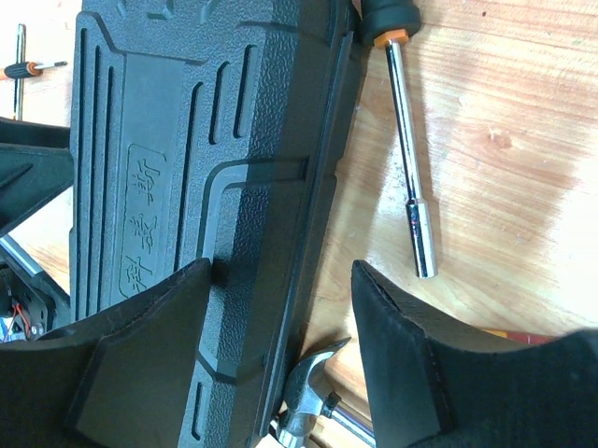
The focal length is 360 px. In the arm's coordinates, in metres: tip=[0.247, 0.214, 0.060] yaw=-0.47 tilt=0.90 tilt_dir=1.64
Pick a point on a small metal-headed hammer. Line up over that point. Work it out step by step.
Small metal-headed hammer: pixel (310, 397)
Spot straight below the gripper: (280, 269)
Error right in the image ≈ -0.006 m, ignoring height (the point only appears right of the landing spot because of the viewpoint)
Error up in the image ≈ -0.078 m
Image right, in the arm's axes = (cos(yaw), sin(yaw)) = (cos(-0.47), sin(-0.47)) = (0.892, -0.453)
Image up, in the arm's axes = (-sin(yaw), cos(yaw)) = (0.453, 0.892)
Move = error right * image right + error up * image up = -0.006 * (0.892, -0.453) + (-0.078) * (0.453, 0.892) = (-0.041, -0.067) m
New position = tip + move = (0.247, 0.214) + (-0.041, -0.067) = (0.206, 0.147) m
Distance to move = sqrt((-0.041)^2 + (-0.067)^2) = 0.079 m
Lined up before the move (within 0.02 m)? 0.079 >= 0.02, so no
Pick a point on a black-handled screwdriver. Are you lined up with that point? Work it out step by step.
Black-handled screwdriver: pixel (391, 21)
Spot straight below the gripper: (280, 269)
Error right in the image ≈ 0.034 m
Error up in the image ≈ 0.098 m
Image right, in the arm's axes = (cos(yaw), sin(yaw)) = (cos(-0.47), sin(-0.47)) = (0.892, -0.453)
Image up, in the arm's axes = (-sin(yaw), cos(yaw)) = (0.453, 0.892)
Move = error right * image right + error up * image up = 0.034 * (0.892, -0.453) + 0.098 * (0.453, 0.892) = (0.075, 0.072) m
New position = tip + move = (0.247, 0.214) + (0.075, 0.072) = (0.322, 0.286) m
Distance to move = sqrt(0.075^2 + 0.072^2) = 0.104 m
Lined up (within 0.02 m)? 0.104 >= 0.02, so no
